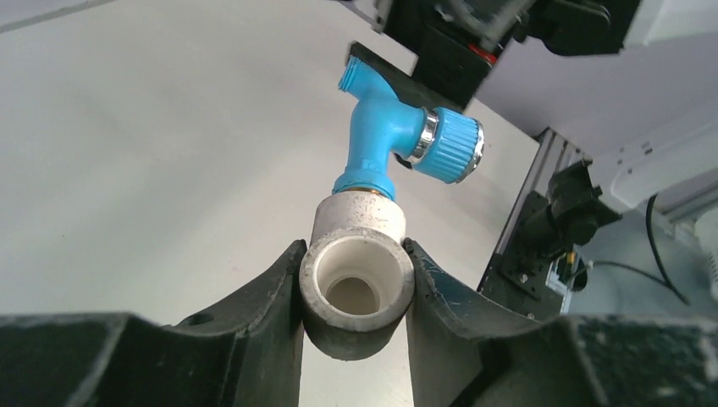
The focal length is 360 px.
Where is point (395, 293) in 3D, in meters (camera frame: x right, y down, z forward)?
(0.011, 0.027, 0.112)

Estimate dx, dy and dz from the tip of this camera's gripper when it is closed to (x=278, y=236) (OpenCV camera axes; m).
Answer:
(-0.100, 0.021, 0.298)

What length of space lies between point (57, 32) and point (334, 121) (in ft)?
1.318

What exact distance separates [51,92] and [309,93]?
339 mm

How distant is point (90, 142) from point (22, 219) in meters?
0.113

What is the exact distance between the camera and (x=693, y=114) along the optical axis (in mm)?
382

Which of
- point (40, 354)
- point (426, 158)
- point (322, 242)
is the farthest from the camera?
point (426, 158)

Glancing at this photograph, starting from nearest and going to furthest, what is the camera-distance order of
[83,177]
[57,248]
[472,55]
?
[472,55] → [57,248] → [83,177]

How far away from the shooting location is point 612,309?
0.561 m

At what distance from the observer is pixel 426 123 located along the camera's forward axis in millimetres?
198

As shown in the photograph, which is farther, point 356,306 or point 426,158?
point 426,158

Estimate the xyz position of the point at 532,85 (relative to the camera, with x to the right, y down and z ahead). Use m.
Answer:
(0.349, -0.244, 0.737)

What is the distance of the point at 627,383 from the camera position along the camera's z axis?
0.031 meters

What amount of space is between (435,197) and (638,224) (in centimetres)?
44.5

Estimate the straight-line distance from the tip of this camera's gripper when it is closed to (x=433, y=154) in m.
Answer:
0.077

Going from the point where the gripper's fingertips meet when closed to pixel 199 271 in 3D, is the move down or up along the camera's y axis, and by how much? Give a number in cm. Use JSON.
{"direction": "down", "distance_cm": 5.5}

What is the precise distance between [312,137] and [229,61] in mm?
190

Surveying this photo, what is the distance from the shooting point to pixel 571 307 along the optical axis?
0.537 meters

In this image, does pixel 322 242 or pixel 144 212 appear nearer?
pixel 322 242

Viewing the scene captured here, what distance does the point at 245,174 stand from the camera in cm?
47.8

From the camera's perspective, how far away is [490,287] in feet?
1.662

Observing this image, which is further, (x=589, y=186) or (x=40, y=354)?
(x=589, y=186)

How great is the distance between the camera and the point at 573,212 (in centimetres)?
46.2

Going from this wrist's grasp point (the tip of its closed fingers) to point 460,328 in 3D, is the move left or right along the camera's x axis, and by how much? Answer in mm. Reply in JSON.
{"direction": "right", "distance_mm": 19}

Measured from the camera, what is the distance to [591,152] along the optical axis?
0.762m

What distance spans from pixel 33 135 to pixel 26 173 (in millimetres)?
54

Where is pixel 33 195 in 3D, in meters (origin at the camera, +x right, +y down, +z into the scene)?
(-0.347, -0.010, 0.382)
